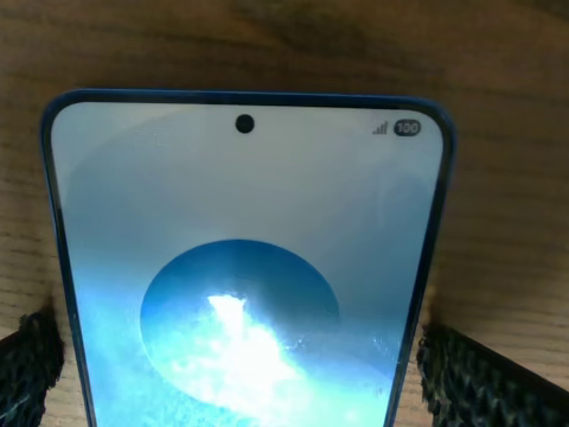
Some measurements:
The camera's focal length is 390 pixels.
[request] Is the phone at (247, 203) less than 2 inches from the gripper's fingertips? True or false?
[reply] True
